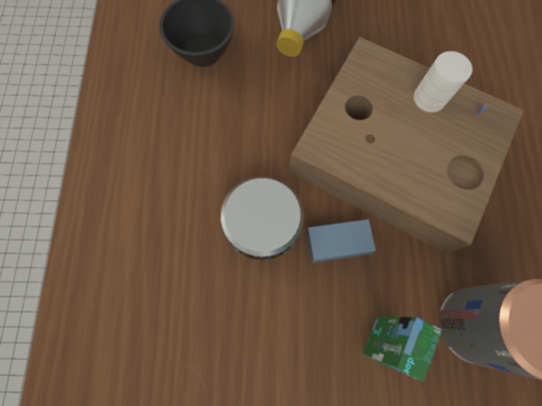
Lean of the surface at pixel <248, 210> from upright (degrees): 90
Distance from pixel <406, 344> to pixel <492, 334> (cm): 7.2
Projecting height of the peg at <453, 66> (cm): 5.2
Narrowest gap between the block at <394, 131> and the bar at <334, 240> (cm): 1.4
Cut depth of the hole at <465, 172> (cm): 0.9
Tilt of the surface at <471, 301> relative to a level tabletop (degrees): 90
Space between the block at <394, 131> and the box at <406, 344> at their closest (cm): 9.5
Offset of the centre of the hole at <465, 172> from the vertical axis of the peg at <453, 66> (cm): 8.9
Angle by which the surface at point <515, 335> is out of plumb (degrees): 88
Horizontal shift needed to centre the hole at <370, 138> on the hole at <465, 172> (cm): 10.0
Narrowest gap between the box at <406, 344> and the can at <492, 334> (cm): 4.3
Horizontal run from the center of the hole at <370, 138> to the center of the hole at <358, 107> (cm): 3.7
